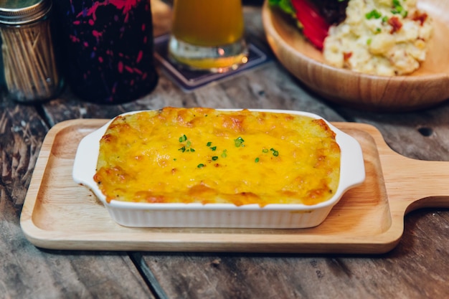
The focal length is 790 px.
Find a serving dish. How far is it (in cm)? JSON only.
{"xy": [219, 211], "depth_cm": 54.8}
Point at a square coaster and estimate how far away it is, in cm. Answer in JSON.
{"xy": [201, 76], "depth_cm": 75.9}
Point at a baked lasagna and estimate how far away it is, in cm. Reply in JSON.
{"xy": [219, 157], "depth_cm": 58.1}
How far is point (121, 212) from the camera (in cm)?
55.5
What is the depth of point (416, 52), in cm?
69.9
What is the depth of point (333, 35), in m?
0.734
